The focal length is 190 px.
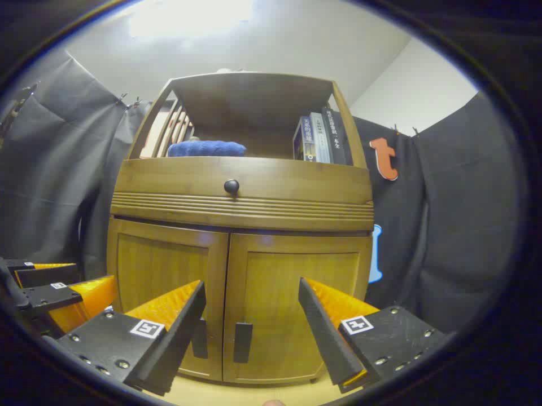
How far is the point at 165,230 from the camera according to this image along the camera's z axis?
0.889 ft

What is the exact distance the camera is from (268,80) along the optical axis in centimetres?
51.2

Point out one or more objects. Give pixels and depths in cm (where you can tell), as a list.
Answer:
- blue towel (206, 148): 34.9 cm
- round knob (231, 186): 29.2 cm
- shoe cabinet (239, 225): 29.2 cm
- small dark handle (242, 341)

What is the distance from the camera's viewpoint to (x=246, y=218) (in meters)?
0.297

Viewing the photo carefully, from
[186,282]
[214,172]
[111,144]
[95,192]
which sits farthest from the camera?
[111,144]

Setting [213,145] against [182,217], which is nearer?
[182,217]

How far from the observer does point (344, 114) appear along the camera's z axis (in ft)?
1.502

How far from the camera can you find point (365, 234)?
30.9 cm

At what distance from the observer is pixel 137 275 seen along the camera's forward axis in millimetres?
241

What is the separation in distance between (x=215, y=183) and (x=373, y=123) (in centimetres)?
116.9

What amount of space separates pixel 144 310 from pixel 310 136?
59.8 centimetres

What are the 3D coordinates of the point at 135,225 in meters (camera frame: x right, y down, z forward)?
(-0.249, 0.047, 0.263)

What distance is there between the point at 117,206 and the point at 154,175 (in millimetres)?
114

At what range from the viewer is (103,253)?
0.453 meters

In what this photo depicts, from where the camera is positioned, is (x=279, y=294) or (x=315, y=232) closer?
(x=279, y=294)

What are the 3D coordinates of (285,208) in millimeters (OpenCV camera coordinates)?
(26, 11, 307)

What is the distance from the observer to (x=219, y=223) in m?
0.289

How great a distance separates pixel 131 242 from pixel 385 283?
99.7cm
